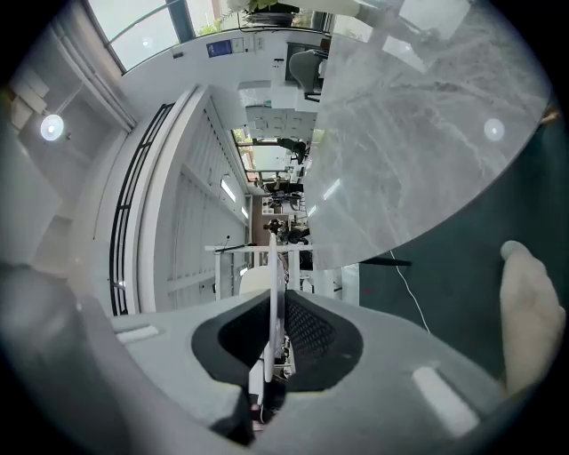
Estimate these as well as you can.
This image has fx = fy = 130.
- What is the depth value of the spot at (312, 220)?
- 78 cm, roughly.
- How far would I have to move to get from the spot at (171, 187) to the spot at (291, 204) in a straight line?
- The distance is about 361 cm.
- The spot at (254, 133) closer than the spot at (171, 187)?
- no
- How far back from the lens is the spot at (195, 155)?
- 241 cm.
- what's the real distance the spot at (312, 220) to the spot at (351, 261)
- 44 cm
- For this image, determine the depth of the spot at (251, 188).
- Depth: 494 cm.
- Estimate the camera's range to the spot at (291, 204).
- Close to 460 cm.
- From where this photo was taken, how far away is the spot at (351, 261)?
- The camera is 36 cm from the spot at (351, 261).
